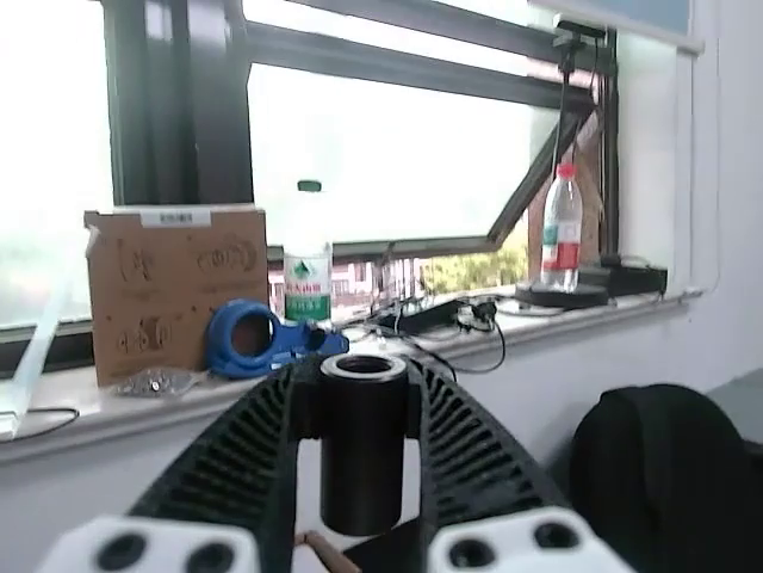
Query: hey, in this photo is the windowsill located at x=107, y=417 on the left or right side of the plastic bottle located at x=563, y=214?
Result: left
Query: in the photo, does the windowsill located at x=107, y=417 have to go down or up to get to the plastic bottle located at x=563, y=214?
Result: up
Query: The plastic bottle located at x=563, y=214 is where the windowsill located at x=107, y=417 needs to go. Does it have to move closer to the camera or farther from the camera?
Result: farther
